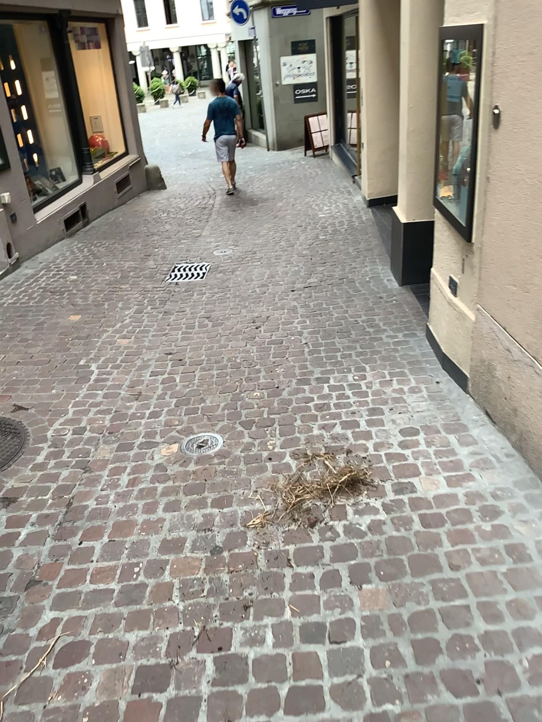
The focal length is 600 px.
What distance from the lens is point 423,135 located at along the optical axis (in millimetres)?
4180

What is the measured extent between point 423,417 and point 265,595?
4.22ft

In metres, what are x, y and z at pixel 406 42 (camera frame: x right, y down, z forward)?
(0.92, -2.10, 4.05)

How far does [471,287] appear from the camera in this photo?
2816mm

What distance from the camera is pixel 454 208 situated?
3107mm

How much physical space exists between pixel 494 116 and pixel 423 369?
1.47m

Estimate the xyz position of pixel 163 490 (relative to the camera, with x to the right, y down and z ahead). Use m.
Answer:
(-0.45, 0.59, 2.57)

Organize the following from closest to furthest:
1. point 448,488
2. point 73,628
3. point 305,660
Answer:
point 305,660
point 73,628
point 448,488

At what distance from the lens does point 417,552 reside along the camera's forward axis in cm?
206

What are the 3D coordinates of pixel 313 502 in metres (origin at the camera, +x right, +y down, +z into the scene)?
(0.17, 0.59, 2.38)

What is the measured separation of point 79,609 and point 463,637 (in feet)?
4.02

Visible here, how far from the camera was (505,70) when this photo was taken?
2.20 m

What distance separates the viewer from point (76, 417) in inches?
128

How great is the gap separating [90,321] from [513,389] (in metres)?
3.19

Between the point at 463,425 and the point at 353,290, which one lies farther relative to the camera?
the point at 353,290

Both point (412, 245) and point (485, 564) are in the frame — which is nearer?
point (485, 564)

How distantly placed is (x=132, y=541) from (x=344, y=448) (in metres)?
1.00

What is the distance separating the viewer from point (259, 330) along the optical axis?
13.7 ft

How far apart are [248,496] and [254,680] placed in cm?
85

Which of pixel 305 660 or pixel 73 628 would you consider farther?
pixel 73 628

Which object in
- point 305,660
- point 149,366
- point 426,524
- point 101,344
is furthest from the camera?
point 101,344

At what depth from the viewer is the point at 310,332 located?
404cm

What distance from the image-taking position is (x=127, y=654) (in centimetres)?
182
